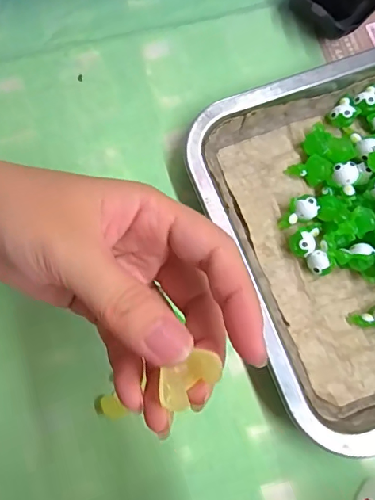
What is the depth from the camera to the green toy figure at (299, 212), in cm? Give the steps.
Edges: (281, 216), (318, 216)
Actual span across the line of sight ≈ 2.3 cm
Span in the image = 318 − 281 = 37 px
Focal length ≈ 440 px
Distance = focal length × actual span / span in the image = 440 × 2.3 / 37 = 27.4 cm
